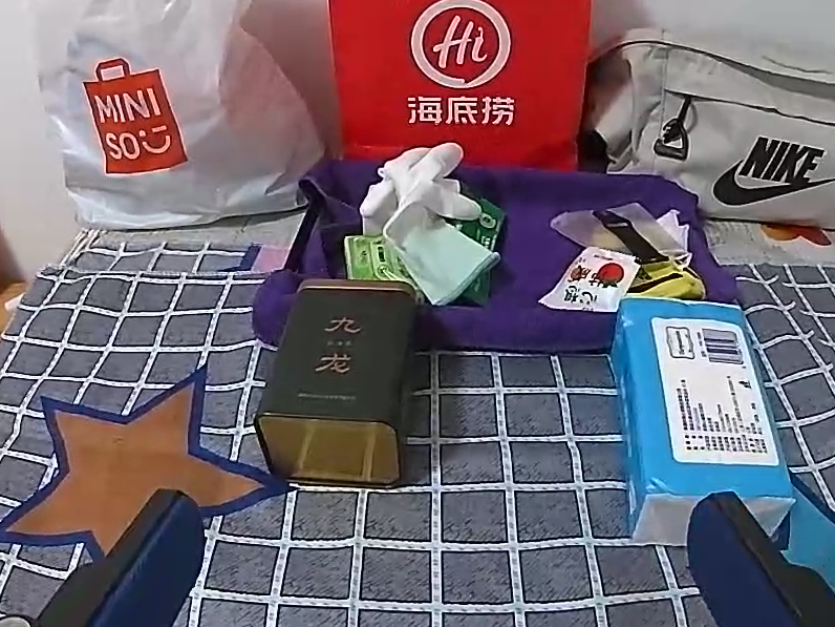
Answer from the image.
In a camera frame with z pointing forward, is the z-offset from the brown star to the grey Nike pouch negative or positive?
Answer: Positive
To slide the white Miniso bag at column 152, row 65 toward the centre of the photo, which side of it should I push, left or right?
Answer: Left
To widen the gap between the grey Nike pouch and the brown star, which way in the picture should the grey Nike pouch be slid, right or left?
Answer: Right
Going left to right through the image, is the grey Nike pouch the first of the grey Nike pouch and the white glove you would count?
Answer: No
